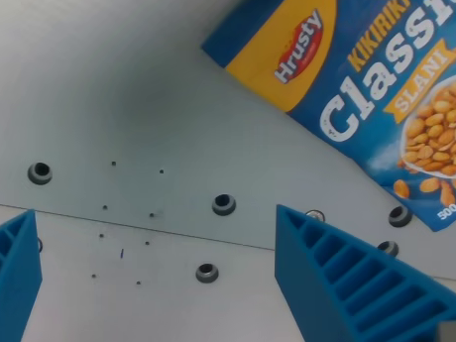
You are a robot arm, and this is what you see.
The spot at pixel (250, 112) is 0.000m above the table.
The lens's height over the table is 0.412m.
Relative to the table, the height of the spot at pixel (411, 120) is 0.032m.
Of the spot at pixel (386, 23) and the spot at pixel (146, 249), the spot at pixel (386, 23) is higher.
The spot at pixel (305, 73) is 0.033m above the table.
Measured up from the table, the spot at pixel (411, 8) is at 0.034m.
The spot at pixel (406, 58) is 0.033m above the table.
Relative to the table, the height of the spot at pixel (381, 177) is 0.018m.
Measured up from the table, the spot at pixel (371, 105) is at 0.032m.
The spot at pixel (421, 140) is 0.029m above the table.
